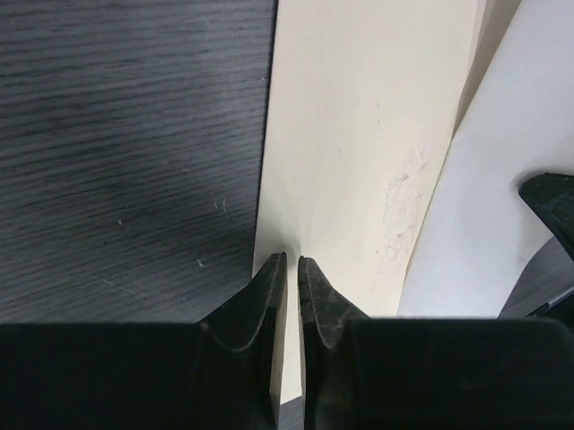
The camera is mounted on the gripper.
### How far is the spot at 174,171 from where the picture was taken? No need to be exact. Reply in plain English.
From the viewpoint of this photo, the spot at 174,171 is 11 centimeters away.

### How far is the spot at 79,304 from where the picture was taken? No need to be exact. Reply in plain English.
From the viewpoint of this photo, the spot at 79,304 is 12 centimeters away.

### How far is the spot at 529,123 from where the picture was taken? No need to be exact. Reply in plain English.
From the viewpoint of this photo, the spot at 529,123 is 16 centimeters away.

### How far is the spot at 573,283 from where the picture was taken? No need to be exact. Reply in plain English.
From the viewpoint of this photo, the spot at 573,283 is 36 centimeters away.

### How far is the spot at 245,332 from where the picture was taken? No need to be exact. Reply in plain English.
From the viewpoint of this photo, the spot at 245,332 is 8 centimeters away.

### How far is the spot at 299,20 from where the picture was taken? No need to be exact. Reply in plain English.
From the viewpoint of this photo, the spot at 299,20 is 11 centimeters away.

